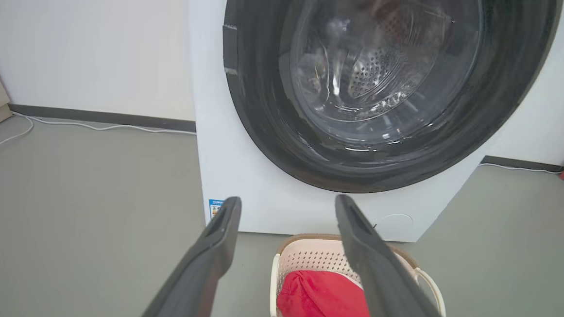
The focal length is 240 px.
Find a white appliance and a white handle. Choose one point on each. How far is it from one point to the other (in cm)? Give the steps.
White appliance: pixel (359, 93), depth ≈ 43.8 cm
White handle: pixel (421, 272), depth ≈ 48.0 cm
Difference across the image ≈ 37.4 cm
Depth difference = 48.0 − 43.8 = 4.2 cm
Total distance = √(difference across the image² + depth difference²) = √(37.4² + 4.2²) = 37.6 cm
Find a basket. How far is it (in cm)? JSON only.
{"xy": [309, 251], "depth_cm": 54.0}
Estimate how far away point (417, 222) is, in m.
0.659
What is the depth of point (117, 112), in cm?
106.7
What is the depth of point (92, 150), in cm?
89.2
